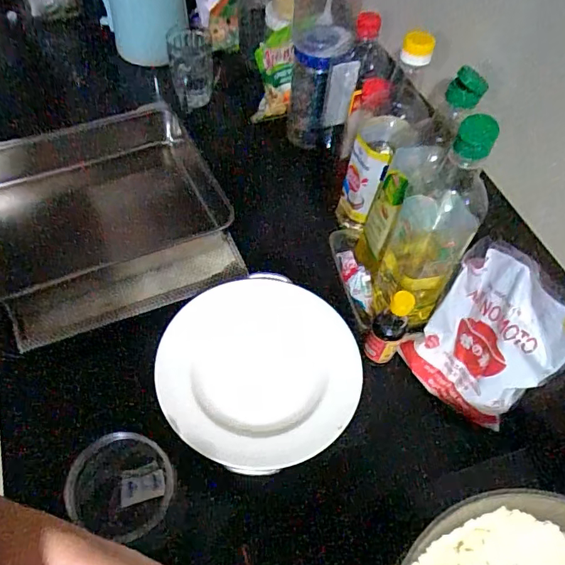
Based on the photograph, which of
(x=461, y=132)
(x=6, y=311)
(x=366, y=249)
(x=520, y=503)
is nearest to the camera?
(x=520, y=503)

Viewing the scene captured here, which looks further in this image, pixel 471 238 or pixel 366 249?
pixel 366 249

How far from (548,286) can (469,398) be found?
6.25 inches

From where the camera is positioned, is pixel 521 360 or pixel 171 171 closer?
pixel 521 360

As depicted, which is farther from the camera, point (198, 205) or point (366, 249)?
point (198, 205)

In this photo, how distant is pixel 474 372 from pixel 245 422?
0.282 metres

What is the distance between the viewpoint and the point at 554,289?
1.571ft

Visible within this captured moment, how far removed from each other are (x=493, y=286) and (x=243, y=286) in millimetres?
277

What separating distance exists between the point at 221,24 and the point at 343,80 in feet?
1.482

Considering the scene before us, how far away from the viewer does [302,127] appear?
85.7 centimetres

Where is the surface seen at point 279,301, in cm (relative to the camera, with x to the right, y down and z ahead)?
(-0.4, 2.3, 54.4)

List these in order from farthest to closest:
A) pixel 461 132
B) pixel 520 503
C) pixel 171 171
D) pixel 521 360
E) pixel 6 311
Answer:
pixel 171 171 > pixel 6 311 > pixel 521 360 > pixel 461 132 > pixel 520 503

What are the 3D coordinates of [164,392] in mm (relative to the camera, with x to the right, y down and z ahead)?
(-121, 113, 466)

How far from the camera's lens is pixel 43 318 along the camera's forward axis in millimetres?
602

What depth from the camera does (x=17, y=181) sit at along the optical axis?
75.9cm

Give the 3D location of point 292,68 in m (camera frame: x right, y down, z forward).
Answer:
(0.015, -0.354, 0.808)

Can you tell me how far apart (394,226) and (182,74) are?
0.560 metres

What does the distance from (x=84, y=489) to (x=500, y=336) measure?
1.594 ft

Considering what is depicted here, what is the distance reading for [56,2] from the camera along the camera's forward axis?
44.98 inches

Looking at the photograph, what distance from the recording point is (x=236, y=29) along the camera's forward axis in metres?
1.016

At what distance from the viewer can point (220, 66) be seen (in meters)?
0.878

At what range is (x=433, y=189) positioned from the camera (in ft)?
1.714

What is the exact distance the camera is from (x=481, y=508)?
0.379 meters
